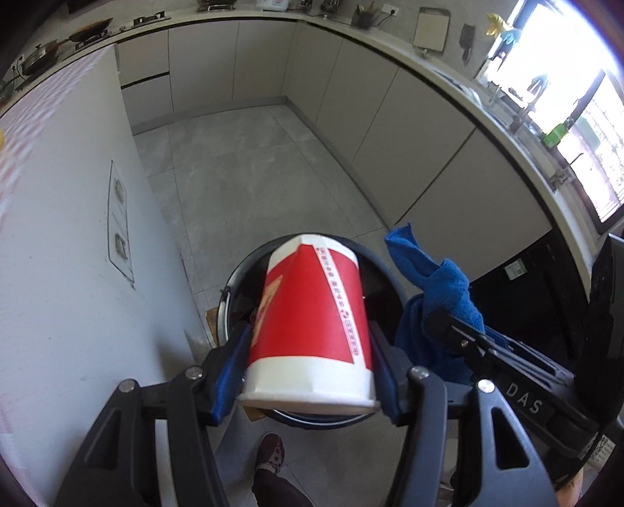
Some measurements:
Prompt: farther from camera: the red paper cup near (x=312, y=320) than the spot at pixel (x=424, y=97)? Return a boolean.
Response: False

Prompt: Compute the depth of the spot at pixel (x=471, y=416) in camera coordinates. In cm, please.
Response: From the lens, the spot at pixel (x=471, y=416) is about 5.3 cm away.

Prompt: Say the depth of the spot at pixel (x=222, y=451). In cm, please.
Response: The photo places the spot at pixel (x=222, y=451) at a depth of 65.2 cm.

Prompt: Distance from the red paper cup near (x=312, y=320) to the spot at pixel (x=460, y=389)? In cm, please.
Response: As the crow flies, the spot at pixel (x=460, y=389) to the red paper cup near (x=312, y=320) is 6.4 cm.

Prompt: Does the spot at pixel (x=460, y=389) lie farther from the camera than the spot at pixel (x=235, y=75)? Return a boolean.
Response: False

